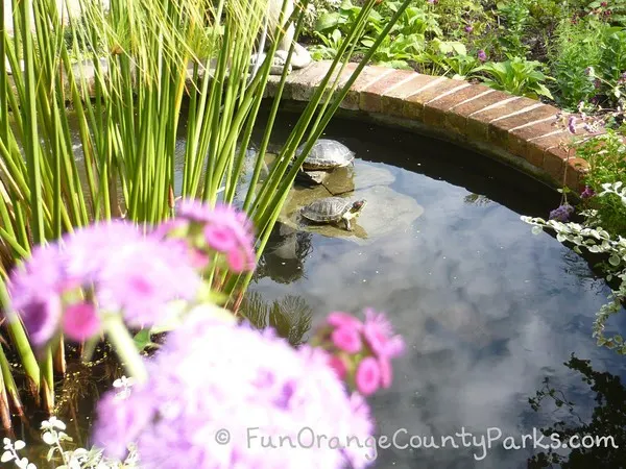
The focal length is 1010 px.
What's the physical length of the turtle shell at x=327, y=155 in cm? A rough figure will do.
=> 18
